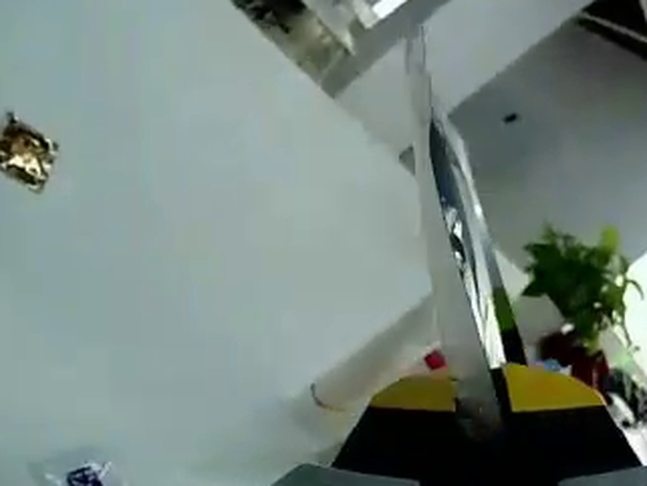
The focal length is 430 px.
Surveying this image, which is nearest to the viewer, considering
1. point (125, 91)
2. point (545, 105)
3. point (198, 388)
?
point (198, 388)

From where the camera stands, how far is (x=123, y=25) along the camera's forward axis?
51.1cm

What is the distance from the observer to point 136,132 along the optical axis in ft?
1.422

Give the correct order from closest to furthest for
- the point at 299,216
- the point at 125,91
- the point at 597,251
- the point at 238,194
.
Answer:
1. the point at 125,91
2. the point at 238,194
3. the point at 299,216
4. the point at 597,251

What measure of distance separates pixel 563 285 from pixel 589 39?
3.141 m

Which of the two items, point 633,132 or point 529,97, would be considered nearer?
point 633,132

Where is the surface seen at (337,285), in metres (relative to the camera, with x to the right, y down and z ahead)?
(0.018, 0.056, 0.571)

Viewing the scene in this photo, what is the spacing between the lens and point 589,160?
2449 millimetres

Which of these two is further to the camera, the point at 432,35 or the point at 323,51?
the point at 323,51

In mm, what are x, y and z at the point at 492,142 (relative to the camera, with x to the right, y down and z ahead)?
(1326, -798, 3111)

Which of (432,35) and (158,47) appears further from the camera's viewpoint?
(432,35)

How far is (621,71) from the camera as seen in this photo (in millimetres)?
2486

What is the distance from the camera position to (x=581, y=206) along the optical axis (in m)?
2.387

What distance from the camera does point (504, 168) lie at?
2.937 meters

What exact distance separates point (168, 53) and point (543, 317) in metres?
1.013

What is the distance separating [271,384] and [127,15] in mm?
540

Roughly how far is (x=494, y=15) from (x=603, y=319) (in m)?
2.320

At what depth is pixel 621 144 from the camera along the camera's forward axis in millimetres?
2300

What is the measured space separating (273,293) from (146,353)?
0.186m

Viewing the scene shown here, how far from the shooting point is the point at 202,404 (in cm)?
30.2

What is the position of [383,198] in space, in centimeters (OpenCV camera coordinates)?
(13.9, -10.1, 96.6)

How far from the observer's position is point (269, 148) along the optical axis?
675mm

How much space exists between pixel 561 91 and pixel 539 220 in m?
1.172
